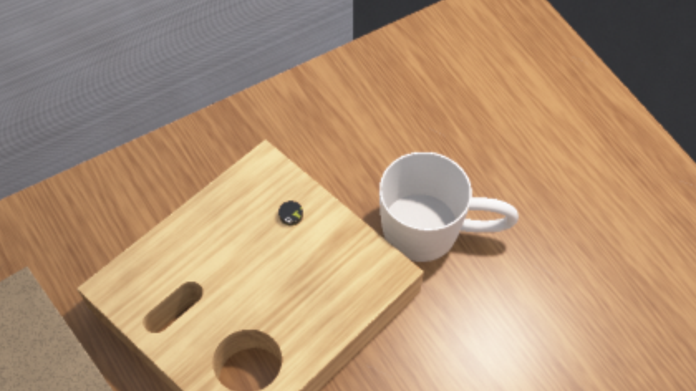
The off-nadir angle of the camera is 32 degrees.
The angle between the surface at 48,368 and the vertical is 90 degrees.
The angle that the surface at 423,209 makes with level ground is 0 degrees.
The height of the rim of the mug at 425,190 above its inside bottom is 5.5 centimetres.
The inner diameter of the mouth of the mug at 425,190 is 6.9 centimetres.
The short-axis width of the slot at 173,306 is 1.9 centimetres.
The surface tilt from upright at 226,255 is 90 degrees.
